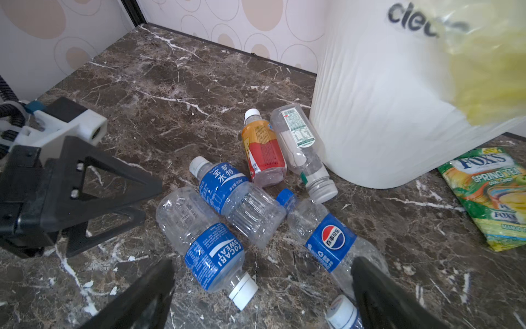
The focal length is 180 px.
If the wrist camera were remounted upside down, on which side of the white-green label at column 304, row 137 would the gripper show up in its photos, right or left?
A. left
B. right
B.
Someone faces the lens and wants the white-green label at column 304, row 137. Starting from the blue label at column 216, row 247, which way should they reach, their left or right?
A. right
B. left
B.
